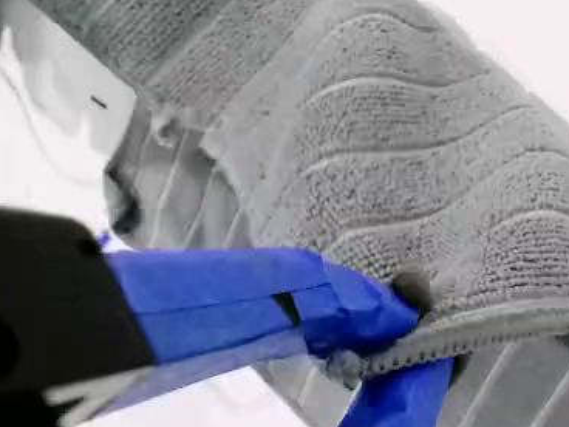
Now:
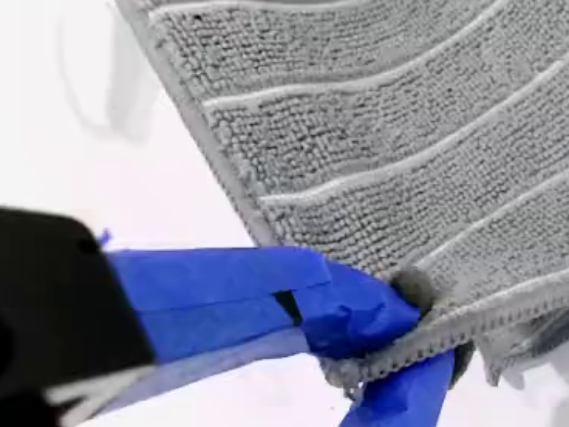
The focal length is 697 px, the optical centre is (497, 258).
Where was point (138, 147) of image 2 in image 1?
out of view
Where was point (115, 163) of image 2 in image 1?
out of view
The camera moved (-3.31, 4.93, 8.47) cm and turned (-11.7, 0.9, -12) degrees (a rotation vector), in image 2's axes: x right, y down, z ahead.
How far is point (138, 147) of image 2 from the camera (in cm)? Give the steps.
Match in image 1: out of view, so can't triangulate
Estimated depth ≈ 32.2 cm
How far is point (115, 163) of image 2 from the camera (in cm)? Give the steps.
Match in image 1: out of view, so can't triangulate
Estimated depth ≈ 33.4 cm
